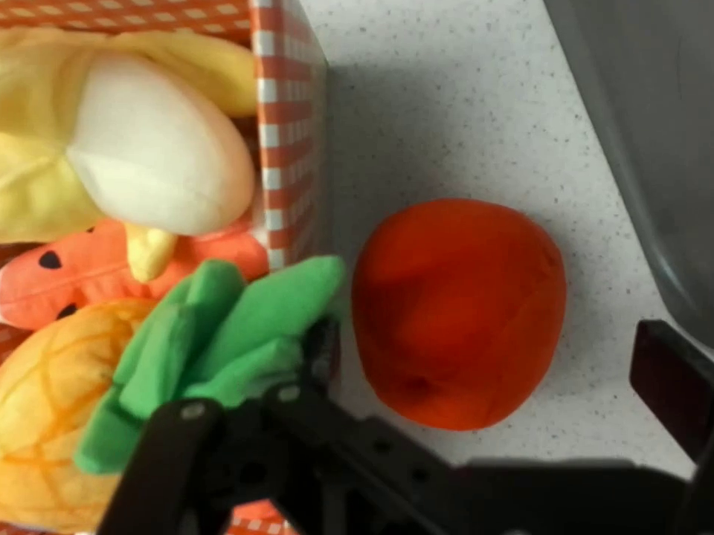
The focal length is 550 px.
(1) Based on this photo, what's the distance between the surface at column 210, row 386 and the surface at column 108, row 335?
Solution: ~5.1 cm
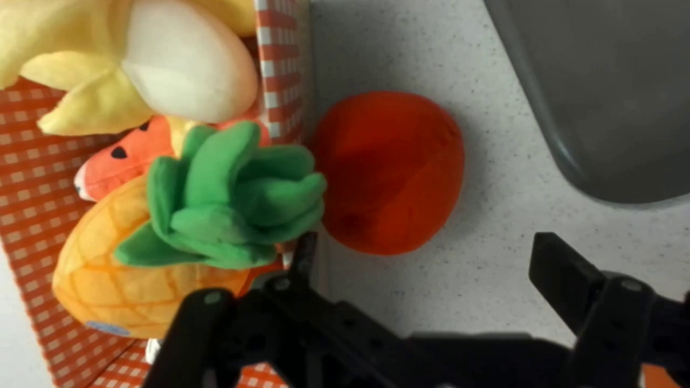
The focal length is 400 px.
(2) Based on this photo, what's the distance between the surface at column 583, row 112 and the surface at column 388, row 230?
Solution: ~12.1 cm
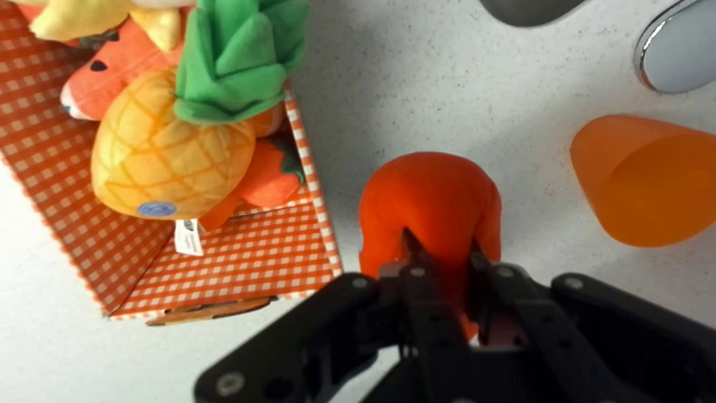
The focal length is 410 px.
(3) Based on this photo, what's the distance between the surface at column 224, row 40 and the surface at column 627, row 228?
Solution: ~25.6 cm
